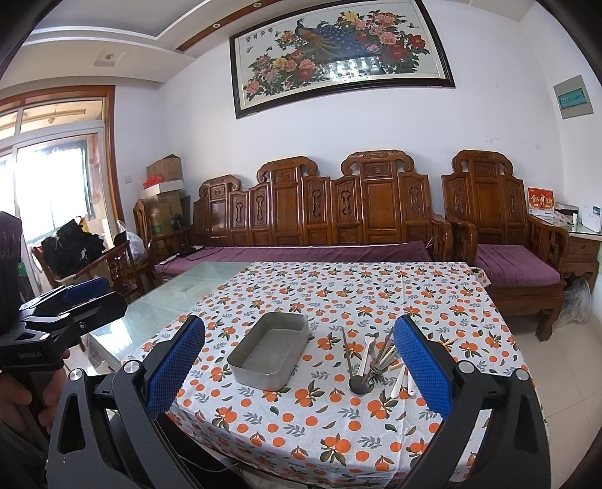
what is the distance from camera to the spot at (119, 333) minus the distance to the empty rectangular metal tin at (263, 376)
about 227 millimeters

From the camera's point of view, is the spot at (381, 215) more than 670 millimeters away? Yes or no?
yes

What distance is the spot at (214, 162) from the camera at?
about 2024 millimeters

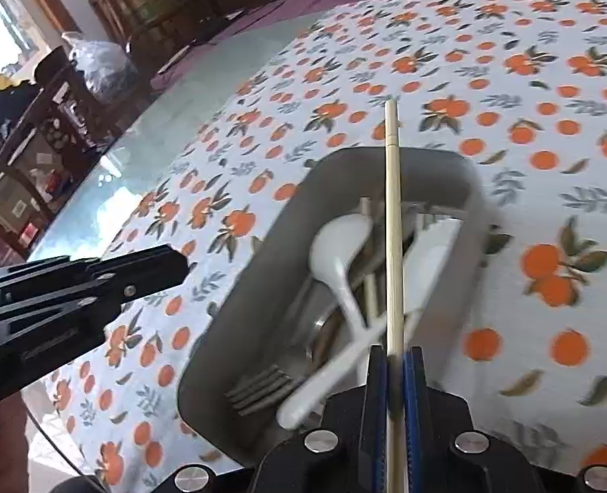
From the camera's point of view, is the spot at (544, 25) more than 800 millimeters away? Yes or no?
no

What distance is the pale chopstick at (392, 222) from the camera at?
about 146 millimeters

